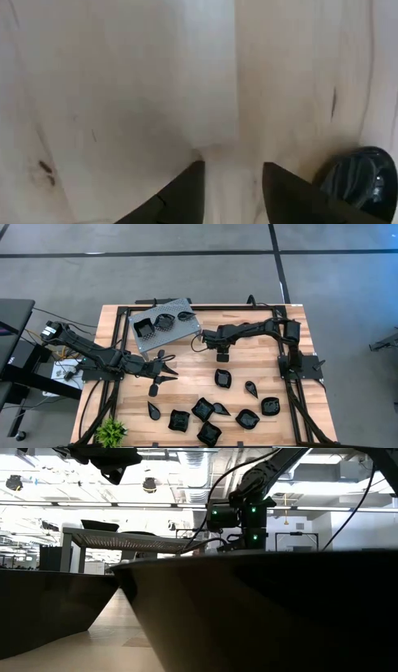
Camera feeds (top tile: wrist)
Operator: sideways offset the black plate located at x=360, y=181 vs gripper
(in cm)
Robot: 5.6 right
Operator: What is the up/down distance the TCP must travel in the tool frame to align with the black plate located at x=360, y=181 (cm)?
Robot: 0.7 down
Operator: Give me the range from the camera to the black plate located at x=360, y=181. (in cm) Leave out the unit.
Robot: 11.6
